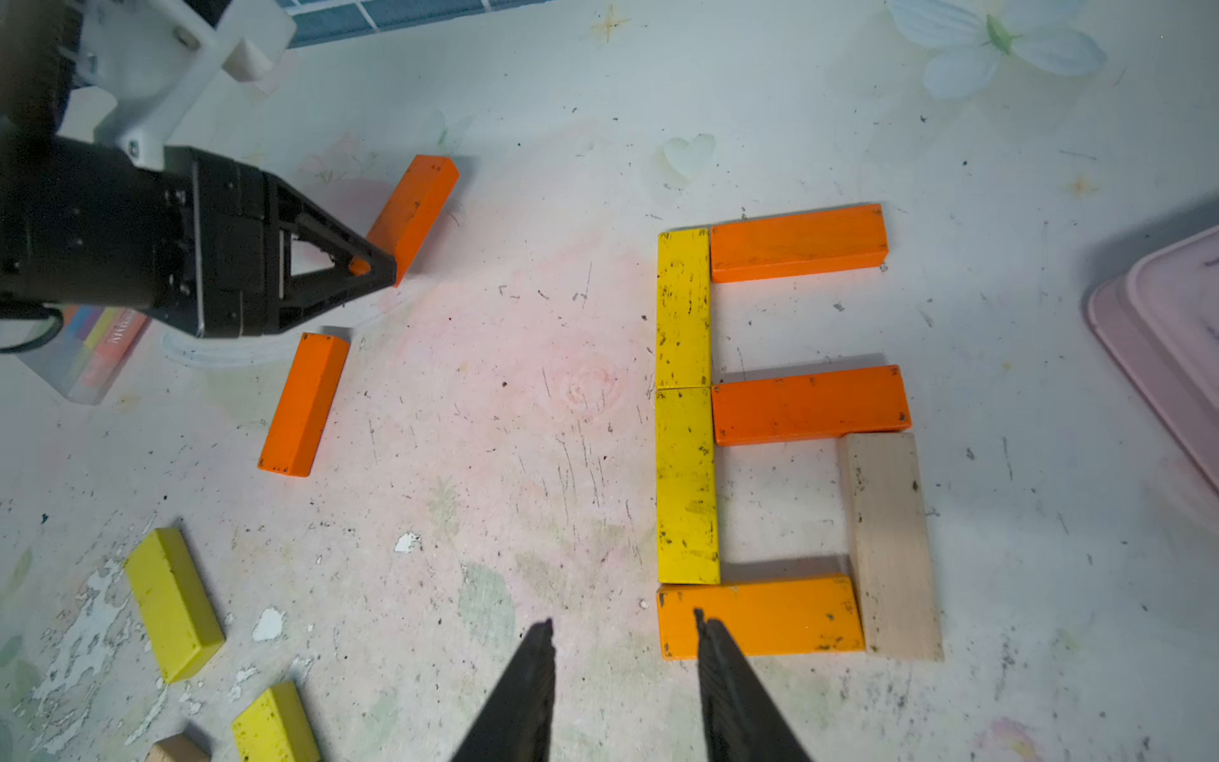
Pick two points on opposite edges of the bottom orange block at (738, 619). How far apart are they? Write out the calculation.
Actual size ≈ 8.6 cm
Edges: (659, 624), (857, 612)
Size in the image = √((857 − 659)² + (624 − 612)²) = 198 px
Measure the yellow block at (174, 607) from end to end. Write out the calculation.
Actual size ≈ 9.3 cm
Edges: (147, 536), (198, 670)
Size in the image = √((198 − 147)² + (670 − 536)²) = 143 px
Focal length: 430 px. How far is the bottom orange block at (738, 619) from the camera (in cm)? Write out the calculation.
Distance = focal length × actual size / size in the image = 430 × 8.6 / 198 = 18.7 cm
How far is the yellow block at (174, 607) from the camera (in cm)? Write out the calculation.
Distance = focal length × actual size / size in the image = 430 × 9.3 / 143 = 28.0 cm
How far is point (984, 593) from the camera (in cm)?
18.8
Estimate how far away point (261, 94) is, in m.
0.417
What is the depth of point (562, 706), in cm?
21.4
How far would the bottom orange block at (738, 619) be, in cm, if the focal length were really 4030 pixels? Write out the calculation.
Distance = focal length × actual size / size in the image = 4030 × 8.6 / 198 = 175.0 cm
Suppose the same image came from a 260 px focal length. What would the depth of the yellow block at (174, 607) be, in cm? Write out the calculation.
Distance = focal length × actual size / size in the image = 260 × 9.3 / 143 = 16.9 cm
